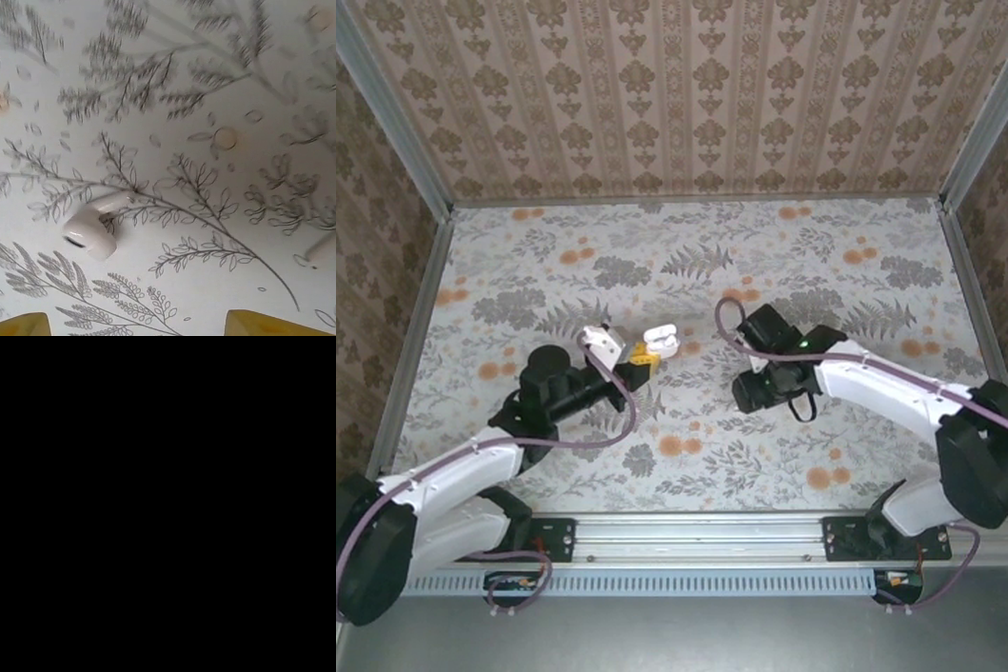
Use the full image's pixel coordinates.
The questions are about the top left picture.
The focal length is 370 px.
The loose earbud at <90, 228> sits 6.6 cm from the gripper's fingertips.
